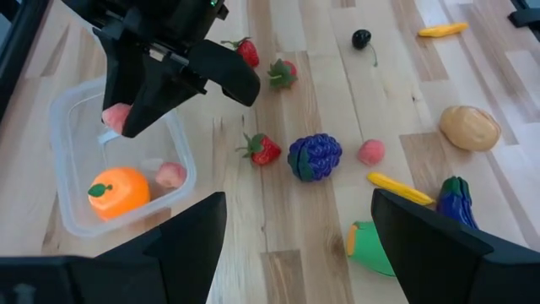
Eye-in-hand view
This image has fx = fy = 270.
**Question:** With x increasing to the right across the image, is the x-coordinate of the tan potato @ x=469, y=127 less than that of the toy orange @ x=119, y=192?
A: yes
B: no
**Answer:** B: no

**Question:** A bar sliding in from the left side of the image would reach which one last, the tan potato or the toy orange @ x=119, y=192?
A: the tan potato
B: the toy orange
**Answer:** A: the tan potato

**Question:** With y measured upward from the image's bottom edge, is the y of the tan potato greater than the y of the toy orange @ x=119, y=192?
A: yes
B: no
**Answer:** A: yes

**Question:** Scanning the photo from top to bottom, which of the toy orange @ x=119, y=192 or the tan potato would you reach first?
A: the toy orange
B: the tan potato
**Answer:** B: the tan potato

